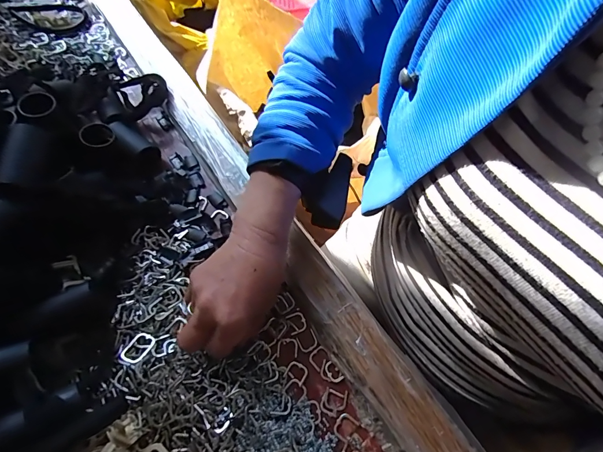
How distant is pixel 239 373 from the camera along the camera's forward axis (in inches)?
11.99

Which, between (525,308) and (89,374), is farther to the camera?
(89,374)

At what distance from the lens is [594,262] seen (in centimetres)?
14.1

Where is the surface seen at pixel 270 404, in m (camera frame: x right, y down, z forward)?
(-0.025, 0.149, 0.292)

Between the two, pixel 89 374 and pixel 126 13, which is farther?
pixel 126 13

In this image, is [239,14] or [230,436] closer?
[230,436]

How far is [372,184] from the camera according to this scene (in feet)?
0.96

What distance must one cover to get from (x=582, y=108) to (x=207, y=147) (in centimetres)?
35.5

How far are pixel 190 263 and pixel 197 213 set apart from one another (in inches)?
2.24

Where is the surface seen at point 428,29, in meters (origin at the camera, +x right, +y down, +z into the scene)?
(0.068, -0.104, 0.179)

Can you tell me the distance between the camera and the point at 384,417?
27.5 centimetres

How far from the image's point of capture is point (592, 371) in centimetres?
15.1

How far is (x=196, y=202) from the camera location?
1.285ft

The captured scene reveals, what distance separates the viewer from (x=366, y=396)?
0.28 metres

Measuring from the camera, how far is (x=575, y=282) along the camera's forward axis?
5.73 inches

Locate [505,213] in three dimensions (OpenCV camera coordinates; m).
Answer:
(0.099, -0.006, 0.161)

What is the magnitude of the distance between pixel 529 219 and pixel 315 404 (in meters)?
0.23

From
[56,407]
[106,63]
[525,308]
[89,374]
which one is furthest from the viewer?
[106,63]

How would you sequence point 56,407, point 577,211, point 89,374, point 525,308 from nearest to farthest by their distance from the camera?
1. point 577,211
2. point 525,308
3. point 56,407
4. point 89,374

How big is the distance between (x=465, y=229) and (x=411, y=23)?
0.379ft

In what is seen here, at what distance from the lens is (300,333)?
319 millimetres

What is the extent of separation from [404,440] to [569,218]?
0.694ft

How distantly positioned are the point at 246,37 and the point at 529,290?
2.330 ft
